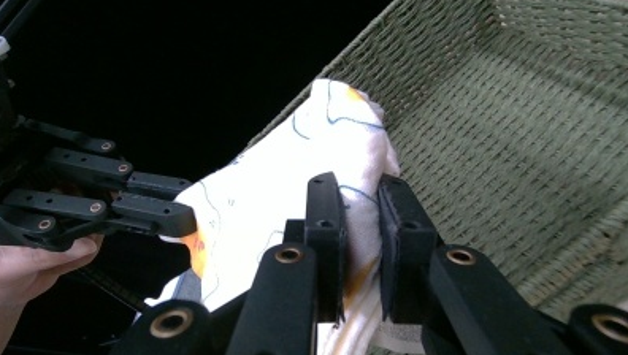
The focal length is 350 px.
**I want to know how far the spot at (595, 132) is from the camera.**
approx. 0.269m

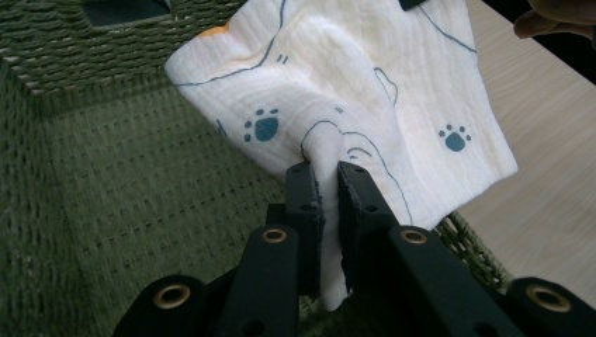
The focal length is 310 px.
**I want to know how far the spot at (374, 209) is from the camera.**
approx. 0.076m

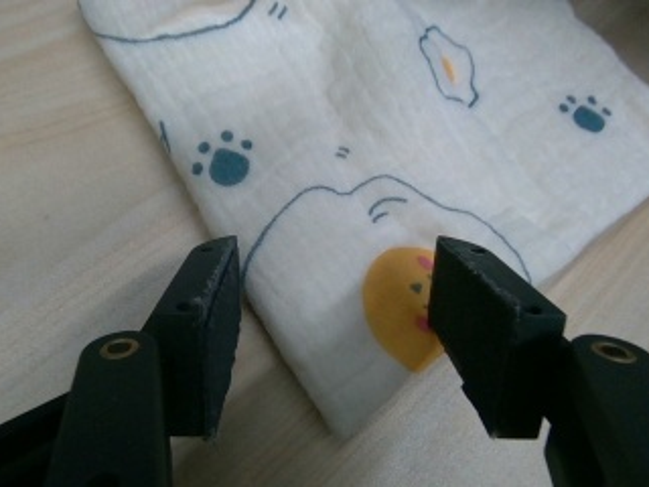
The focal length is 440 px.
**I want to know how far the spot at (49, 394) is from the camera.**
approx. 0.095m

